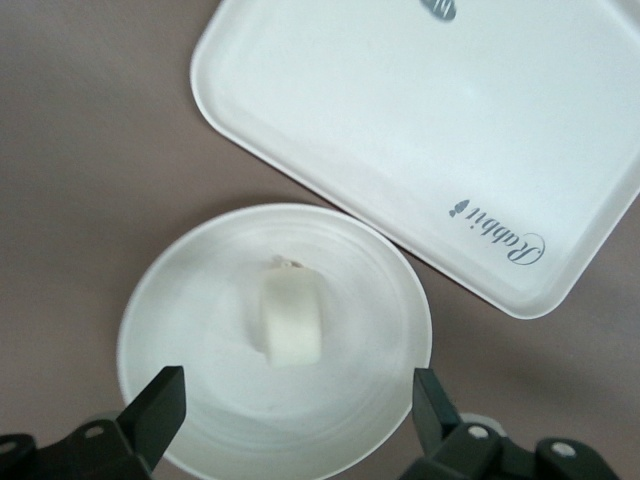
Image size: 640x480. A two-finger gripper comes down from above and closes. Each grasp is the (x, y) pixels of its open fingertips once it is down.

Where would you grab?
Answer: [[243, 308], [330, 308]]

